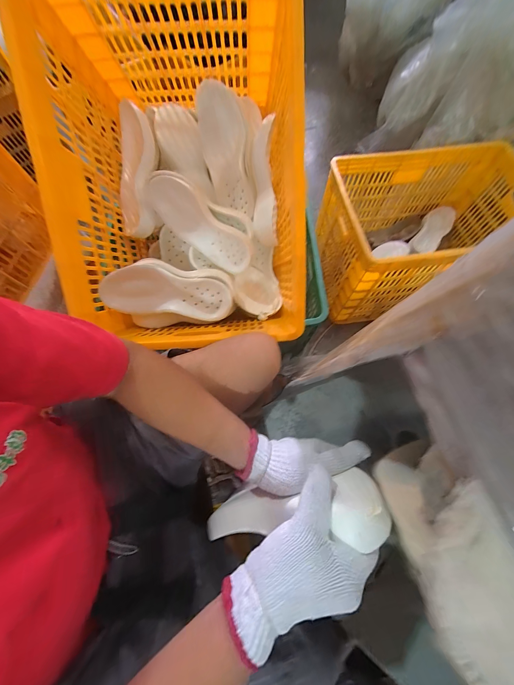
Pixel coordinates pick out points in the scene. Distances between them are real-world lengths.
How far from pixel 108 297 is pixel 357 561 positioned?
62.7 cm

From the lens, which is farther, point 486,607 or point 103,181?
point 103,181

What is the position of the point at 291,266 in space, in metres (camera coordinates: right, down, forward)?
(0.078, -0.169, 0.550)

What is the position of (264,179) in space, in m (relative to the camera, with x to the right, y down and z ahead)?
(0.019, -0.433, 0.654)

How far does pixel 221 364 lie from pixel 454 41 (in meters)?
1.71

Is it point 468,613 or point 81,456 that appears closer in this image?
point 468,613

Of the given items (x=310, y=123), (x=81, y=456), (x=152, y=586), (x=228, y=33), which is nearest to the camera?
(x=81, y=456)

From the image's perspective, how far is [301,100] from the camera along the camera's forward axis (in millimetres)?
437

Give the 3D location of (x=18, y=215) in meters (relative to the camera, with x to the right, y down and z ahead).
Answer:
(-0.621, -0.331, 0.638)

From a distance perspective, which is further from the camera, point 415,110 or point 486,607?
point 415,110

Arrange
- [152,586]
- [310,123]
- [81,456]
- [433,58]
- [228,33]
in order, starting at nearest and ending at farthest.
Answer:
[81,456] → [152,586] → [228,33] → [433,58] → [310,123]

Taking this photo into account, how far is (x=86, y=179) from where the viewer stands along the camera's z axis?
0.54 meters

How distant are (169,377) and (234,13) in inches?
32.09

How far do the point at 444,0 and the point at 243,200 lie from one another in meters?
1.88

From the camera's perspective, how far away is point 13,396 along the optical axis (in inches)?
7.96

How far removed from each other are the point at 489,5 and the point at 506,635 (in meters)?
1.81

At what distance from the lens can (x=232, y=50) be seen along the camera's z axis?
2.011ft

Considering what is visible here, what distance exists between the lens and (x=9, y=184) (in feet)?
1.96

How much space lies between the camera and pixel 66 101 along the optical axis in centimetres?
48.7

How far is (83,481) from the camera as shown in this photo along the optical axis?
0.887 feet

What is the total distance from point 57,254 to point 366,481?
61.2 cm

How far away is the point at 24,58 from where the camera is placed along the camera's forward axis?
0.41 m

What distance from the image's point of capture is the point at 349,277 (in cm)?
87.8
